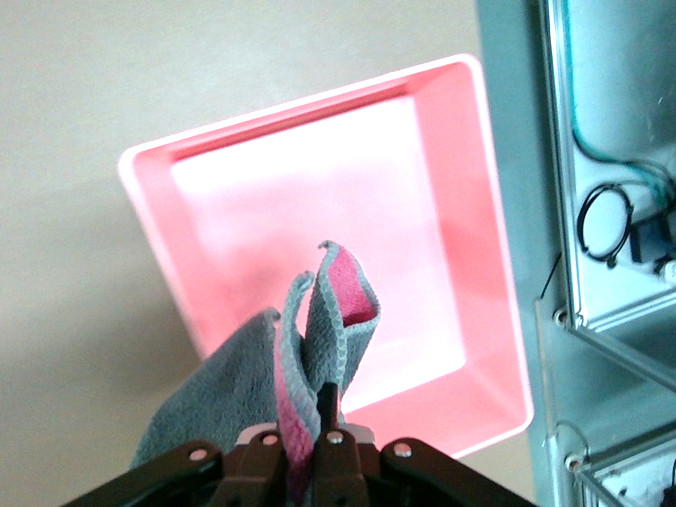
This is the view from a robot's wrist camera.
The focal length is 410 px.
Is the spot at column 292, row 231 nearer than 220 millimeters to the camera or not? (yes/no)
no
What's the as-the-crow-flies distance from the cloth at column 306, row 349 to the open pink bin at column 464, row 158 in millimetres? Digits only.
236
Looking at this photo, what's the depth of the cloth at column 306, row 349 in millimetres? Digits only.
158
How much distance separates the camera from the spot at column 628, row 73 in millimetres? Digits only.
925
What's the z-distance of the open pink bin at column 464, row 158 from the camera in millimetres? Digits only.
331
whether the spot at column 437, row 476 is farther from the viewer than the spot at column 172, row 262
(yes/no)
no
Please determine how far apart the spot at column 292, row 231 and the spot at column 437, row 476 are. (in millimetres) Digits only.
293
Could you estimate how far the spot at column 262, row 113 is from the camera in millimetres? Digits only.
259
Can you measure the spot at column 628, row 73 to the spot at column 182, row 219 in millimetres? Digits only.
1061
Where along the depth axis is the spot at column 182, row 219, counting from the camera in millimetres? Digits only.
328
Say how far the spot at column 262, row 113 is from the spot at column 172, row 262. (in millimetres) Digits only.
114
